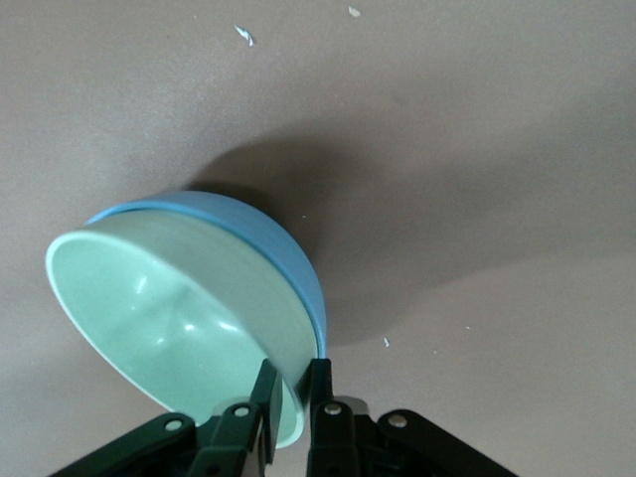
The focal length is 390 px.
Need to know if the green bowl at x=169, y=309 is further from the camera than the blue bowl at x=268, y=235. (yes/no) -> yes
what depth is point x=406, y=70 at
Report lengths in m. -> around 0.160 metres
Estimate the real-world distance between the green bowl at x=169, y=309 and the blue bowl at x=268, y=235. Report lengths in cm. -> around 8.8 centimetres
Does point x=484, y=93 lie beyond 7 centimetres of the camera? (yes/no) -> yes
